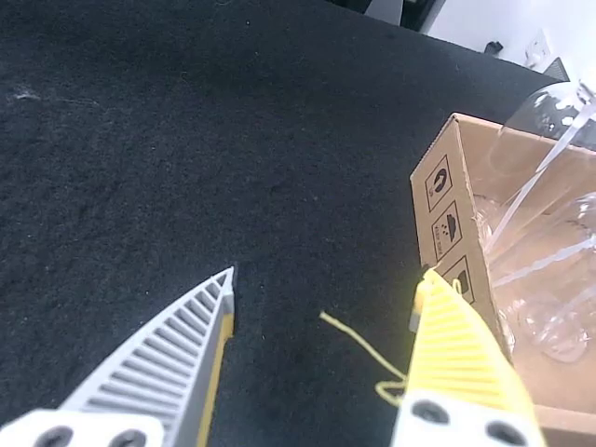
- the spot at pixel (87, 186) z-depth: 0.22 m
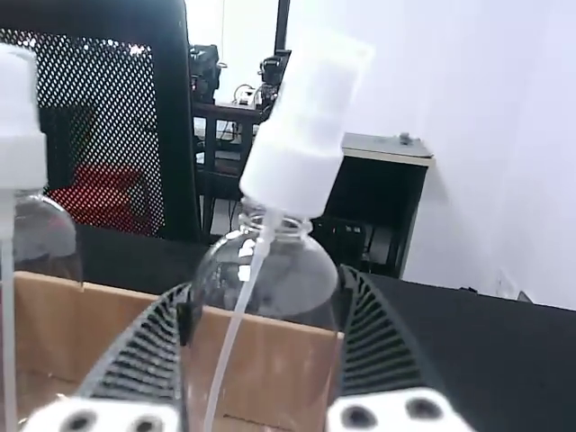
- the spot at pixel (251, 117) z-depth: 1.33 m
